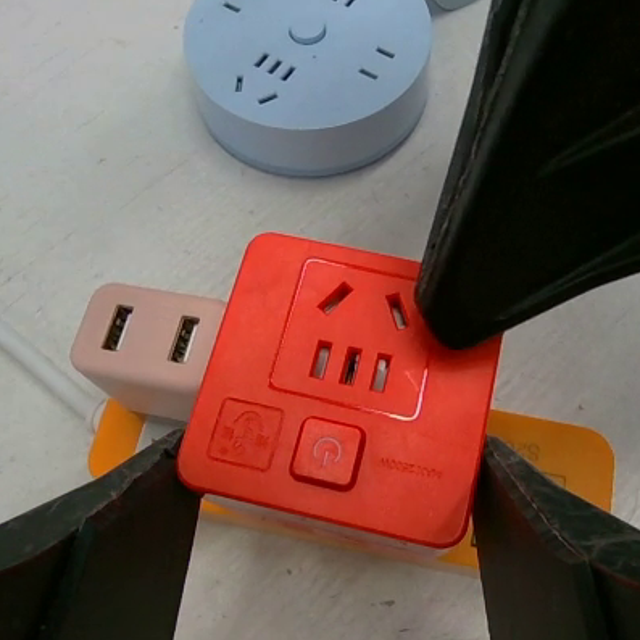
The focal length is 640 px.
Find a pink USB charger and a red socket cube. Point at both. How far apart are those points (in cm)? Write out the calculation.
Pink USB charger: at (144, 349), depth ≈ 15.6 cm
Red socket cube: at (339, 389), depth ≈ 12.8 cm
Difference in the image plane ≈ 5.0 cm
Depth difference = 15.6 − 12.8 = 2.8 cm
Straight-line distance = √(difference in the image plane² + depth difference²) = √(5.0² + 2.8²) = 5.7 cm
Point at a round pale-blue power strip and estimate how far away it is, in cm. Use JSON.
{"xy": [308, 57], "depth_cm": 24.7}
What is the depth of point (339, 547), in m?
0.213
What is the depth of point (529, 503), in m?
0.099
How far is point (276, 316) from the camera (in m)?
0.134
